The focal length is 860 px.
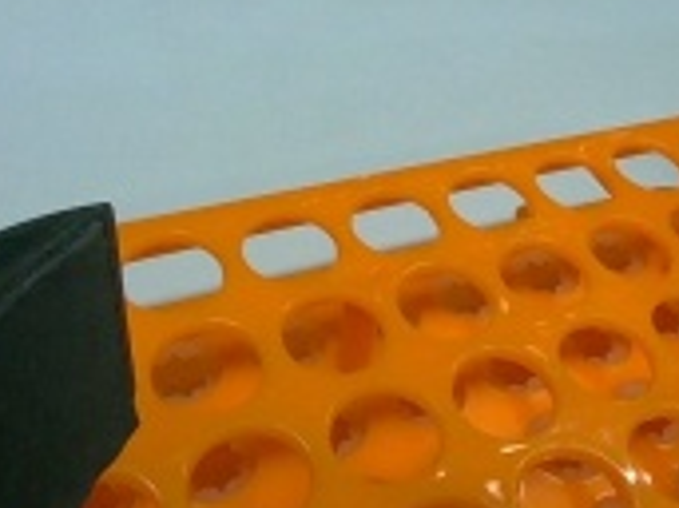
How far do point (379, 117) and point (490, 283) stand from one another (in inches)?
5.15

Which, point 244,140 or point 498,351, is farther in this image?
point 244,140

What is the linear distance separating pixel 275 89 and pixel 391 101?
1.52 inches

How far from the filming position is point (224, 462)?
0.14m

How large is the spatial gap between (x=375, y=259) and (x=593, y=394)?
4.9 centimetres

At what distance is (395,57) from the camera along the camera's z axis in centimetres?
31.3

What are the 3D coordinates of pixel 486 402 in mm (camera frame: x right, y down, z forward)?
(27, 27, 154)

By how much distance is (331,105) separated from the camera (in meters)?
0.29

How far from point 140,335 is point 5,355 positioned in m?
0.08

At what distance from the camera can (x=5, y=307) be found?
0.236 ft

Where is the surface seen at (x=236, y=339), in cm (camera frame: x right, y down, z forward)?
(-1.7, 1.5, 15.6)

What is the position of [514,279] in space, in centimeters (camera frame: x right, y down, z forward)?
(3.6, 0.5, 17.4)

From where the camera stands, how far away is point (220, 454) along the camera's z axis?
14.1cm

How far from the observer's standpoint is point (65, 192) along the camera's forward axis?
25.0 cm

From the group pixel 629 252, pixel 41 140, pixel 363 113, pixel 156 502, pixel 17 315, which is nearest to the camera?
pixel 17 315

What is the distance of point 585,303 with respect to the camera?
166 mm

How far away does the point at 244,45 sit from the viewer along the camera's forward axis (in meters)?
0.31

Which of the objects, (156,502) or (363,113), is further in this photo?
(363,113)

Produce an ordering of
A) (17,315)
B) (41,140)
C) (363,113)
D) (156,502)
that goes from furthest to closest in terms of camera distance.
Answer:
(363,113) > (41,140) > (156,502) > (17,315)

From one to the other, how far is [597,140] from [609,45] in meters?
0.15

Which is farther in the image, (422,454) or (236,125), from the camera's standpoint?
(236,125)

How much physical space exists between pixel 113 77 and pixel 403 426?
0.18 meters

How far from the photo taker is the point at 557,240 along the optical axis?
17.8 cm
